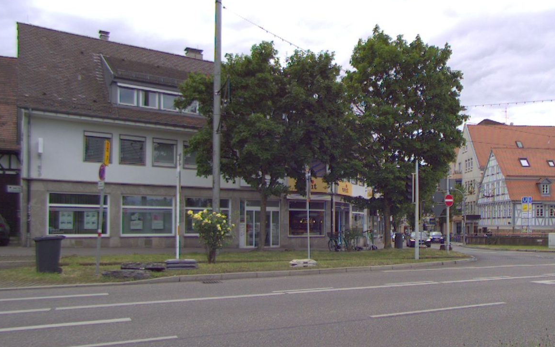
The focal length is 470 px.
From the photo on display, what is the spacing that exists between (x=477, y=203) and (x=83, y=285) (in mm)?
62283

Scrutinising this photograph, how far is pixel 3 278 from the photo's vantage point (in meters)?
11.8

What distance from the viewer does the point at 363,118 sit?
74.7 ft

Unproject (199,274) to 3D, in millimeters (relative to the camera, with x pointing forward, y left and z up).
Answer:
(12317, 1965, -2496)

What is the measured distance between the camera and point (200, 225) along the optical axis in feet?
50.9

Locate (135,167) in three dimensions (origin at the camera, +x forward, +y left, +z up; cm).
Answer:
(2642, 742, 23)

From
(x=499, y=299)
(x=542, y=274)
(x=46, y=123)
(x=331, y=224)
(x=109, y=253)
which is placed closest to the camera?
(x=499, y=299)

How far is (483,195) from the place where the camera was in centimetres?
6093

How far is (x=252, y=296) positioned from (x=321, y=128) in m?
15.8

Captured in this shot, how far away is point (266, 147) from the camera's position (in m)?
21.4

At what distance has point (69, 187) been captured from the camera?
82.3ft

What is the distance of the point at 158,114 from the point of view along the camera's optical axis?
26781 mm

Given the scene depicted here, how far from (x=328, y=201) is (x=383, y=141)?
25.2ft

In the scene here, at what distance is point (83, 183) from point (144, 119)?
430cm

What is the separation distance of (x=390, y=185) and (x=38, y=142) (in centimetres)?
1676

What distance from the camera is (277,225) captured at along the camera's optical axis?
30.1m

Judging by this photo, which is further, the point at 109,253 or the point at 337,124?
the point at 337,124

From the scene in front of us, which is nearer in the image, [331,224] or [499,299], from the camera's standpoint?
[499,299]

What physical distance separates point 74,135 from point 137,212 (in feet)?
15.7

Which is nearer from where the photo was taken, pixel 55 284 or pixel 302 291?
pixel 302 291

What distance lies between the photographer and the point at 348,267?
14.3m

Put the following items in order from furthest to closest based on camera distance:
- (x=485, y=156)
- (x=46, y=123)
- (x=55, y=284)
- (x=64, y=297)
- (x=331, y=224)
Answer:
(x=485, y=156), (x=331, y=224), (x=46, y=123), (x=55, y=284), (x=64, y=297)

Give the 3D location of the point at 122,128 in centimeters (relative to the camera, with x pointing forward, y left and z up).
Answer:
(2632, 796, 219)
